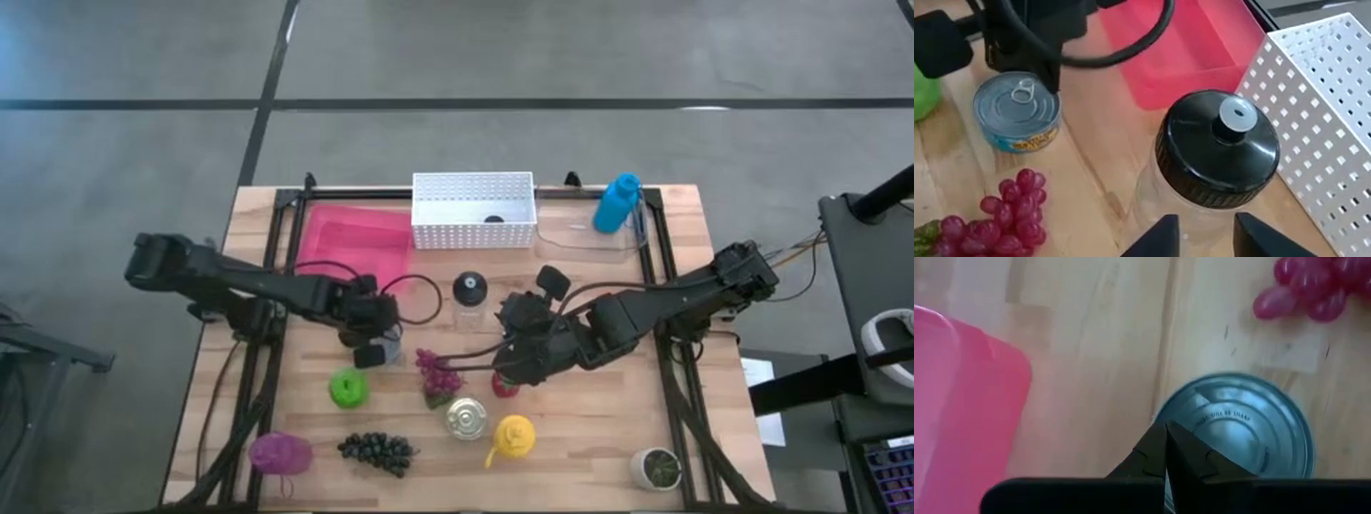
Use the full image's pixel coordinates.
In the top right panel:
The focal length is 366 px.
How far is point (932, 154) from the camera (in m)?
0.361
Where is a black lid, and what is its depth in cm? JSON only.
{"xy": [1217, 142], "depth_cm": 18.6}
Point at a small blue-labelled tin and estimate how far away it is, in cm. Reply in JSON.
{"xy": [1015, 112], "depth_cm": 36.8}
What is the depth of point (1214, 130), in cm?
18.6
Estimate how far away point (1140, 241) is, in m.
0.085
